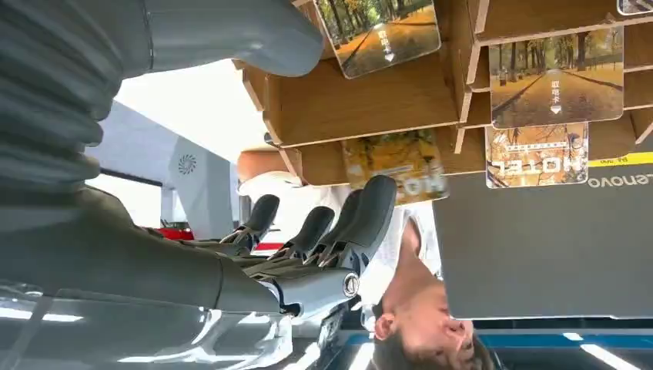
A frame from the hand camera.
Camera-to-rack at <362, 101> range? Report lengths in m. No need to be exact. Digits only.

0.19

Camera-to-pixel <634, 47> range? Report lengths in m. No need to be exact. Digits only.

0.15

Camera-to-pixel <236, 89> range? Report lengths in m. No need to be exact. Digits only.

0.38

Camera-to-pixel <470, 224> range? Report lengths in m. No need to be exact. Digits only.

0.32

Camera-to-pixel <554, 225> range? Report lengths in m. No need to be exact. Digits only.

0.30

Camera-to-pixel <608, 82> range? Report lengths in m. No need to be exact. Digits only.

0.14

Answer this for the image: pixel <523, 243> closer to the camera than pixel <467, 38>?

No.

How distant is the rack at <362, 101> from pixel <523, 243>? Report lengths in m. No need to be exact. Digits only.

0.22

